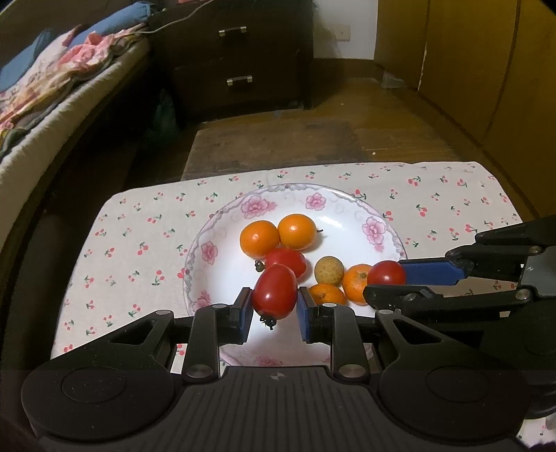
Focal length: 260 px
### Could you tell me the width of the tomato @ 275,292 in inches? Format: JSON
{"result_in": 1.3}

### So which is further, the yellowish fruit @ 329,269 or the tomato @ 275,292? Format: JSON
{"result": "yellowish fruit"}

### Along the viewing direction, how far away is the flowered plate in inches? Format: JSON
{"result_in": 9.5}

